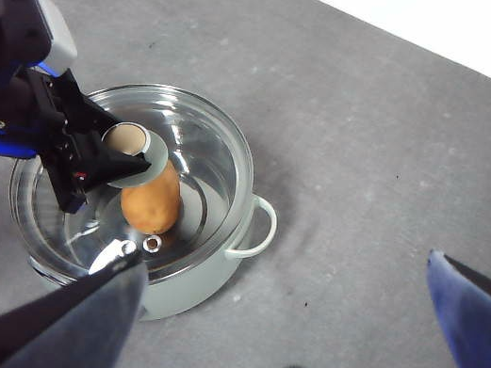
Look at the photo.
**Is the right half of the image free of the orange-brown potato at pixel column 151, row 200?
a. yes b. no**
a

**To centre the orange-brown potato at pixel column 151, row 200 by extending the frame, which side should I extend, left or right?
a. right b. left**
b

